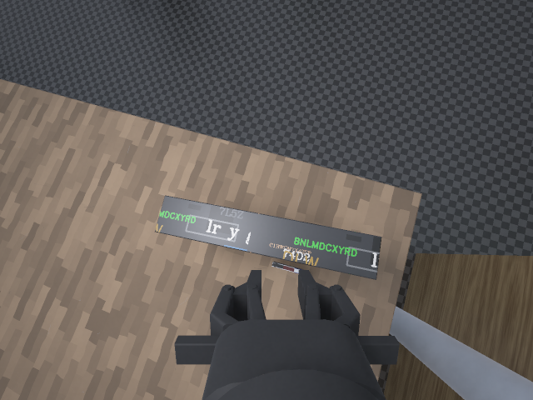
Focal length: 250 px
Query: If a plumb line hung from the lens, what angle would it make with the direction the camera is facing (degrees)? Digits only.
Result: 13
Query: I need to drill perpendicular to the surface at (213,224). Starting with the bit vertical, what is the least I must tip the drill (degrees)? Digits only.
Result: 0
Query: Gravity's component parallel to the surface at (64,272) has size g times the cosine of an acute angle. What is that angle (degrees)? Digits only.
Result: 90
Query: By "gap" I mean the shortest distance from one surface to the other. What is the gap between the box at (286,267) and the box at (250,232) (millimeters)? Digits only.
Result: 13
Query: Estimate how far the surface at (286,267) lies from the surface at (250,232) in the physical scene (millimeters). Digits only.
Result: 152
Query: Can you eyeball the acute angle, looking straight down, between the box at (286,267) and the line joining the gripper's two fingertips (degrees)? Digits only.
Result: 14
